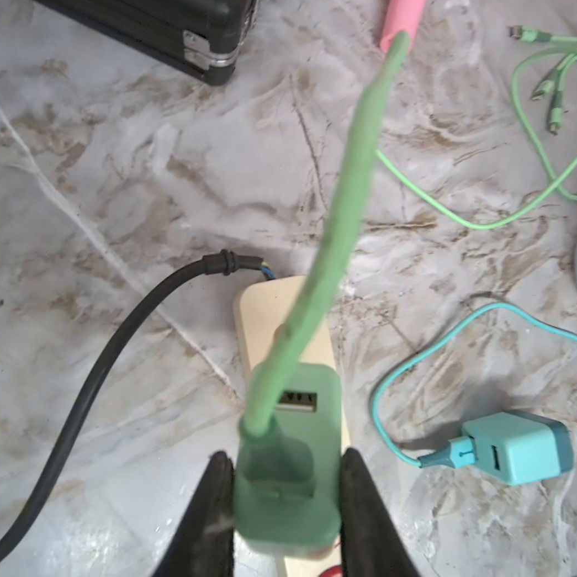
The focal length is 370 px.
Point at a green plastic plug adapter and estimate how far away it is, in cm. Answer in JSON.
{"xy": [287, 511], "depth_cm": 6.9}
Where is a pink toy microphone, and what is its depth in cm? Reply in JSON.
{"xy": [405, 7], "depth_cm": 25.2}
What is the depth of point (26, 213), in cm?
19.8
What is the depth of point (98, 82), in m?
0.22
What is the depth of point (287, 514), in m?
0.07
